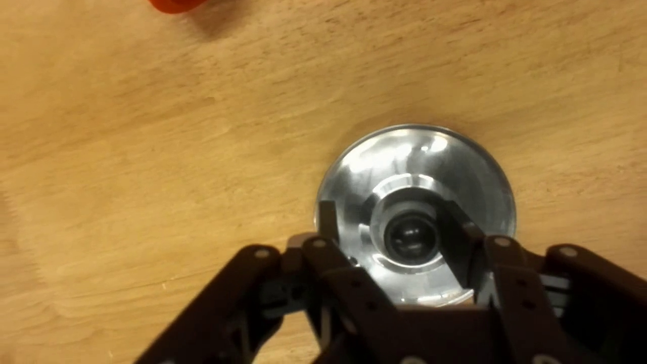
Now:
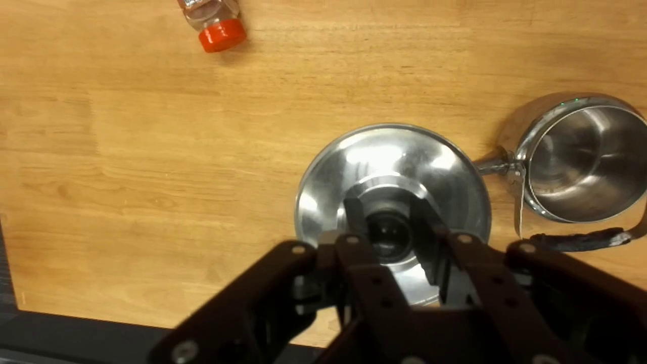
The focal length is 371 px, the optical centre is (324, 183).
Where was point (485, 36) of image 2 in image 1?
out of view
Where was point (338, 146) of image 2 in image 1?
moved
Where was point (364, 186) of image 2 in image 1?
moved
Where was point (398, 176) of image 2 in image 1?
moved
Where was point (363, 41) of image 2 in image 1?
out of view
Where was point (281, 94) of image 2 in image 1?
[335, 54]
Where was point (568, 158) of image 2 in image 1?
out of view
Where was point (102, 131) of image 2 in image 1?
[38, 240]
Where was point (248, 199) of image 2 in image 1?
hidden
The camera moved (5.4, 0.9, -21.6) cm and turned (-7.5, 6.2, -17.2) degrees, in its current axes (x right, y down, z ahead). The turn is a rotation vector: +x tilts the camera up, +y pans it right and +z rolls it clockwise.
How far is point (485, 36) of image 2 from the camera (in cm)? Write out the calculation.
Match in image 1: out of view, so can't triangulate
Estimated depth ~ 35.0 cm
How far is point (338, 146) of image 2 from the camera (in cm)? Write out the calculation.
Match in image 1: it moved, so can't triangulate
Estimated depth ~ 17.8 cm
